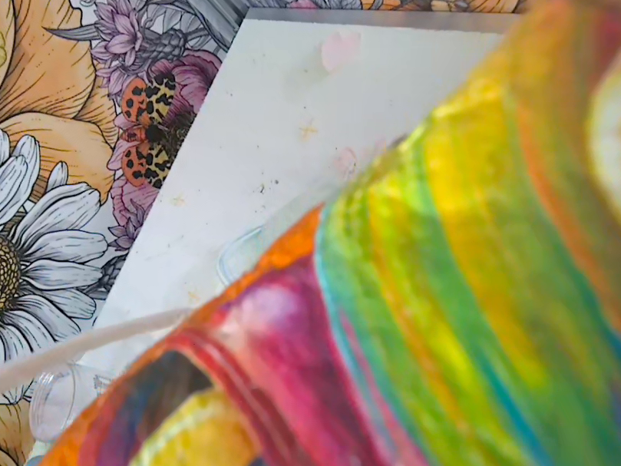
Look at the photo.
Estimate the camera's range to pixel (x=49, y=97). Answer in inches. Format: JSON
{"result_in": 24.3}
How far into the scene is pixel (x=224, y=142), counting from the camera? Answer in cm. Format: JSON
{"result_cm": 65.1}
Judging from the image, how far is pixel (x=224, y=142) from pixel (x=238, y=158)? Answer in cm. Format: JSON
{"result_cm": 4.1}
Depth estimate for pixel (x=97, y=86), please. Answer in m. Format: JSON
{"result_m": 0.656}
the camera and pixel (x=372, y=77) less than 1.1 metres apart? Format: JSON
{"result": true}
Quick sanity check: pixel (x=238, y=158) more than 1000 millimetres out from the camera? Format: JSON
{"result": false}
